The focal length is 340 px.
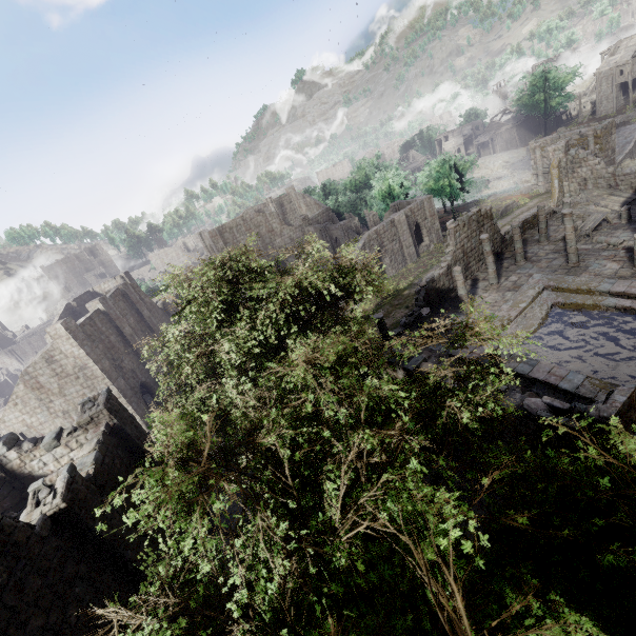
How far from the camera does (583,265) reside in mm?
22381

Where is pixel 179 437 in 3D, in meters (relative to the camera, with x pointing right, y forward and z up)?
(-2.05, 5.02, -1.76)

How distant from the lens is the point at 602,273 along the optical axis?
825 inches

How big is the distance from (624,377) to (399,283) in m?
22.8

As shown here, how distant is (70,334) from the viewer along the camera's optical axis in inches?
981

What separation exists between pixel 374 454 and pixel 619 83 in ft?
288

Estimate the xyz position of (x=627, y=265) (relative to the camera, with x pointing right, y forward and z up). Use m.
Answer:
(19.11, 20.67, 3.24)

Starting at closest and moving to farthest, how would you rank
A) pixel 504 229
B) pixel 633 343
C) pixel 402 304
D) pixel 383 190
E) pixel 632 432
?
pixel 632 432, pixel 633 343, pixel 402 304, pixel 504 229, pixel 383 190

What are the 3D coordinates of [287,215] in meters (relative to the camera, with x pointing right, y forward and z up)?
(-5.53, 62.09, 19.03)

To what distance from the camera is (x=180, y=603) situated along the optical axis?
212 inches

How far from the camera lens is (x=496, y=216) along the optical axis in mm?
41011

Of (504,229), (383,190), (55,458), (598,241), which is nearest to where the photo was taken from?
(55,458)

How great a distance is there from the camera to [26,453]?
47.6 ft

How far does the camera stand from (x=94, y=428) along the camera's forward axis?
14747 mm

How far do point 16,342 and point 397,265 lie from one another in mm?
85708

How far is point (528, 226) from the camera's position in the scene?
29.8 m

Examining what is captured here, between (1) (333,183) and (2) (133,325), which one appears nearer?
(2) (133,325)

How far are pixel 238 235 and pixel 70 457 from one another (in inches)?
1494

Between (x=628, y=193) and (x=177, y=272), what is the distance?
35.5 m

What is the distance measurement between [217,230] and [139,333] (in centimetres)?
1953

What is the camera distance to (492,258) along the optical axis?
77.1 feet

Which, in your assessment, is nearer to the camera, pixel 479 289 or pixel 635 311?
pixel 635 311

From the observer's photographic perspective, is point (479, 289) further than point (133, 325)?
No
